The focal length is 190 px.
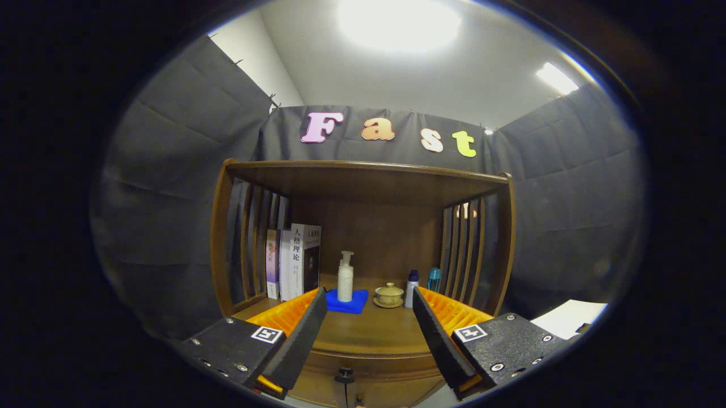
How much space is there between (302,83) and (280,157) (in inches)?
76.40

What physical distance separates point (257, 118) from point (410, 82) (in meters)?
1.854

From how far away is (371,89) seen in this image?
201.3 centimetres

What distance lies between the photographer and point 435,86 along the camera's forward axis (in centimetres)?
168.6

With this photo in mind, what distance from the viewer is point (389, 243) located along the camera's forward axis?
596 mm

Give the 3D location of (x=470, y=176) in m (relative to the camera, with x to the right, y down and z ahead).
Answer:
(0.164, -0.065, 0.262)

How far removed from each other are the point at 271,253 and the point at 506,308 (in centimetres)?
124.4

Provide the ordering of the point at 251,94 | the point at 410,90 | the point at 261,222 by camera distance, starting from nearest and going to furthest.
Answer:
the point at 261,222 < the point at 251,94 < the point at 410,90

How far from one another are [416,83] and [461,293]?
2.497 meters

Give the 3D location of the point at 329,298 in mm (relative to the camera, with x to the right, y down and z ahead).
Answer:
(-110, 285, 471)

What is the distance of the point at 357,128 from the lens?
1.181 meters

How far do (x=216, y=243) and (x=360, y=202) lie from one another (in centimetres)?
45.2

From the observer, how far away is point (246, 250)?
0.355 metres

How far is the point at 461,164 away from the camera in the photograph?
3.586 feet

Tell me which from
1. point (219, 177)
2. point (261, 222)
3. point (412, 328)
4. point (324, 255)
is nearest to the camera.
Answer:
point (219, 177)

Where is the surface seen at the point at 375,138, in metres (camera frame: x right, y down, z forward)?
(0.047, -0.563, 1.162)

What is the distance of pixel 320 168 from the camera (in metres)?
0.278

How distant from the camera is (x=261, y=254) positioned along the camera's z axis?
43.0 centimetres

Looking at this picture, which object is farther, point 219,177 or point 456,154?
point 456,154

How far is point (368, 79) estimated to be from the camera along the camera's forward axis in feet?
5.966

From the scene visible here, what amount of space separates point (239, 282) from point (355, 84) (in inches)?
108.25

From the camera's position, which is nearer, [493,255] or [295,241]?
[295,241]

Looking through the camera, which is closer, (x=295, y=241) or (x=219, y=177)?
(x=219, y=177)
